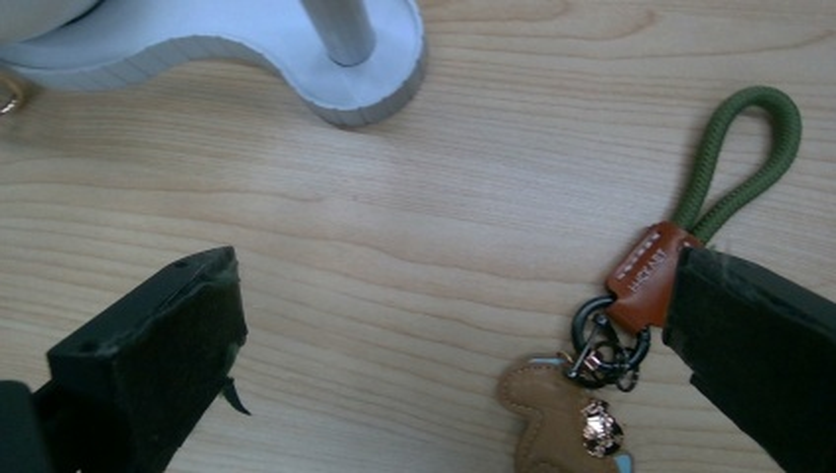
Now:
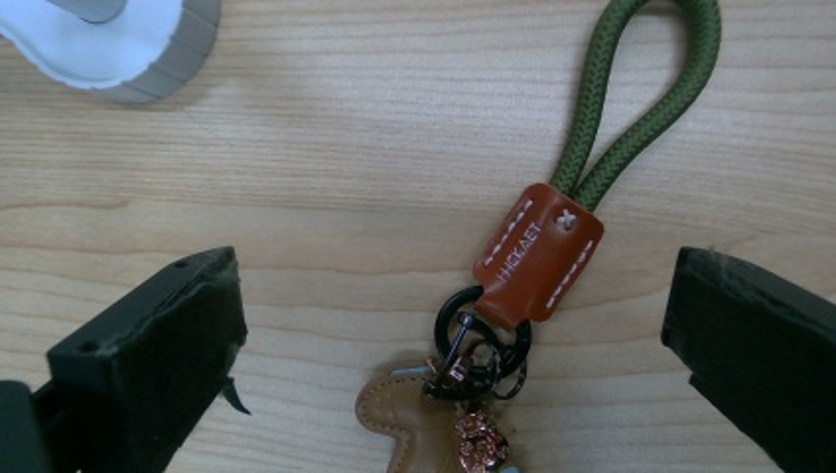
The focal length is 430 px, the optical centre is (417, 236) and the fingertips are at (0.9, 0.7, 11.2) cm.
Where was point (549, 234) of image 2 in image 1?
[673, 259]
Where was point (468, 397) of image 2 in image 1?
[595, 386]
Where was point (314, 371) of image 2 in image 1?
[458, 355]
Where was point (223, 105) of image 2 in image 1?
[417, 136]
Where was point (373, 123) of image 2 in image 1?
[533, 164]
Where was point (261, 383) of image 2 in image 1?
[409, 361]
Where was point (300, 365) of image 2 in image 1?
[447, 349]
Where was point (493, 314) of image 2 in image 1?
[622, 319]
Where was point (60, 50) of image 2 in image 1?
[311, 79]
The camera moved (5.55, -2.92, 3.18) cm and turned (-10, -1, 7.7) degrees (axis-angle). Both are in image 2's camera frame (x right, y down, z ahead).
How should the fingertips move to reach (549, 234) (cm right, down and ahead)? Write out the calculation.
Match in image 1: (673, 259)
Lens distortion: small
Corrected for the turn = (673, 259) rotated by (10, 1, -7.7) degrees = (682, 148)
Shift in x = 682 - 549 = 133 px
Pixels from centre = 682 - 417 = 265 px
Depth = (focal length × move right - pixels from centre × move ahead) / shift = (430 × 5.55 - 265 × 3.18) / 133 = (2386.5 - 842.7) / 133 = 1543.8 / 133 = 11.6 cm
Right of the camera = (x - centre x) × depth / focal length = (549 - 417) × 11.6 / 430 = 3.6 cm
Down from the camera = (y - centre y) × depth / focal length = (234 - 236) × 11.6 / 430 = -0.1 cm
From the fingertips = (right, down, depth) - fingertips = (3.6, -0.1, 11.6) - (0.9, 0.7, 11.2) = (2.7, -0.8, 0.4) cm
Is that point where the fingertips would close? maybe
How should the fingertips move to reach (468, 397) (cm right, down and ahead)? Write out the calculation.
Match in image 1: (595, 386)
Lens distortion: small
Corrected for the turn = (595, 386) rotated by (10, 1, -7.7) degrees = (610, 282)
Shift in x = 610 - 468 = 142 px
Pixels from centre = 610 - 417 = 193 px
Depth = (focal length × move right - pixels from centre × move ahead) / shift = (430 × 5.55 - 193 × 3.18) / 142 = (2386.5 - 613.74) / 142 = 1772.76 / 142 = 12.5 cm
Right of the camera = (x - centre x) × depth / focal length = (468 - 417) × 12.5 / 430 = 1.5 cm
Down from the camera = (y - centre y) × depth / focal length = (397 - 236) × 12.5 / 430 = 4.7 cm
From the fingertips = (right, down, depth) - fingertips = (1.5, 4.7, 12.5) - (0.9, 0.7, 11.2) = (0.6, 4.0, 1.3) cm
Is that point where the fingertips would close? no
